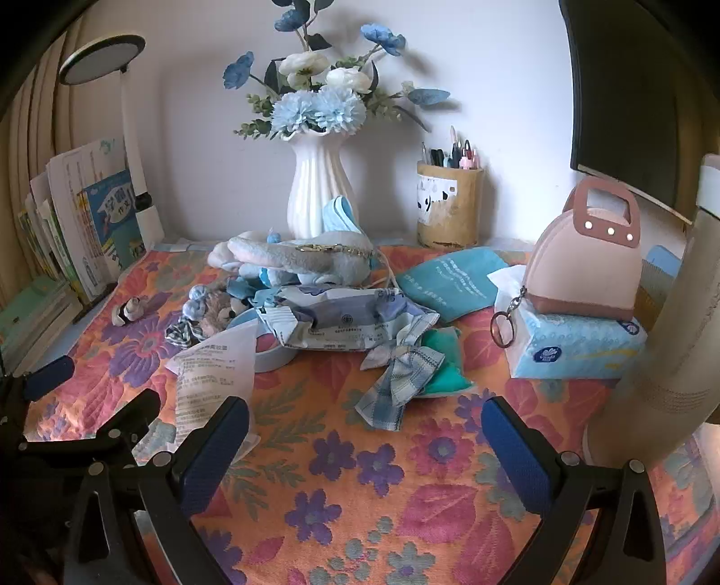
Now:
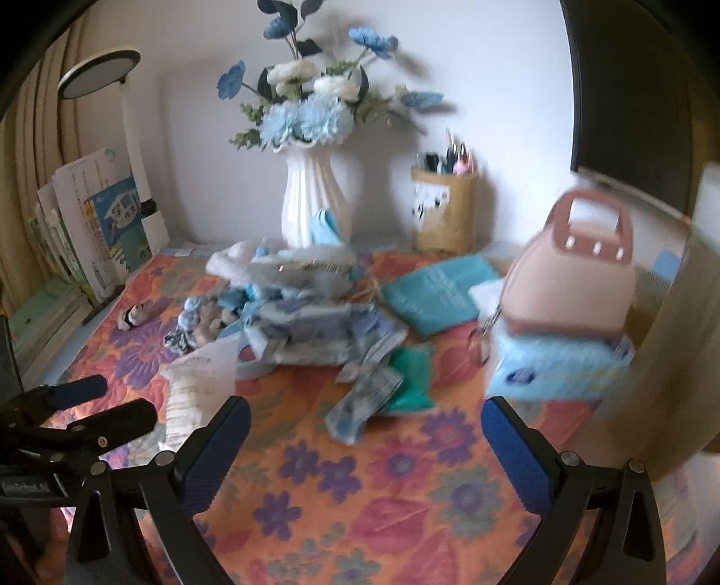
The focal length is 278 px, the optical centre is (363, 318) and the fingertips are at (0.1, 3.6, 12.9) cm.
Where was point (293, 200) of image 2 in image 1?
[302, 190]
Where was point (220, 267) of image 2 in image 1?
[237, 249]
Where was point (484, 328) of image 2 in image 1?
[509, 310]
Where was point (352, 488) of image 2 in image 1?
[393, 478]
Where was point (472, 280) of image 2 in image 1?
[483, 270]
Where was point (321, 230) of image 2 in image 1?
[335, 218]
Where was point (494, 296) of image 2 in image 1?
[514, 280]
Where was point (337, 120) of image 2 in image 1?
[352, 110]
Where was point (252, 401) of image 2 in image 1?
[264, 397]
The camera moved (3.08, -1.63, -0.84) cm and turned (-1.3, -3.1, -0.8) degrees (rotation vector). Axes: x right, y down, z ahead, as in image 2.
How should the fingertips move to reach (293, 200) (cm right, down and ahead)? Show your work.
In image 1: (302, 190)
Lens distortion: small
Corrected for the turn = (302, 190) rotated by (1.3, 3.1, 0.8) degrees = (319, 183)
Parallax in x = 319 − 293 = 26 px
Pixels from centre = 319 − 363 = -44 px
Depth = (focal length × move right − pixels from centre × move ahead) ÷ parallax = (278 × 3.08 − (-44) × (-0.84)) ÷ 26 = (856.24 − 36.96) ÷ 26 = 819.28 ÷ 26 = 31.5 cm
Right of the camera ≈ -8.7 cm
Down from the camera ≈ -14.8 cm
From the fingertips = (right, down, depth) − fingertips = (-8.7, -14.8, 31.5) − (0.1, 3.6, 12.9) = (-8.8, -18.4, 18.6) cm
Would the fingertips close on that exact spot? no
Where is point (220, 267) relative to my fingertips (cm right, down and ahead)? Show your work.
In image 1: (237, 249)
Lens distortion: too large to triangulate
Depth by eye ≈ 20.1 cm
Right of the camera ≈ -11.5 cm
Down from the camera ≈ -4.1 cm
From the fingertips = (right, down, depth) − fingertips = (-11.5, -4.1, 20.1) − (0.1, 3.6, 12.9) = (-11.6, -7.7, 7.2) cm
Would the fingertips close on that exact spot? no
